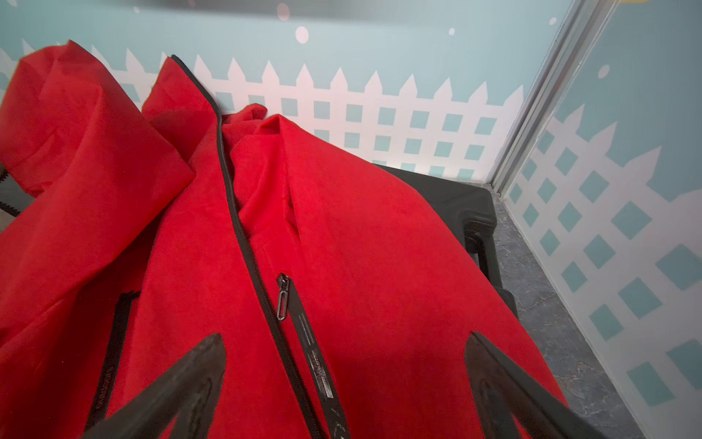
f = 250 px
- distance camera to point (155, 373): 18.2 cm
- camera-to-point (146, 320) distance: 20.1 cm
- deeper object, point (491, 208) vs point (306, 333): Point (491, 208)
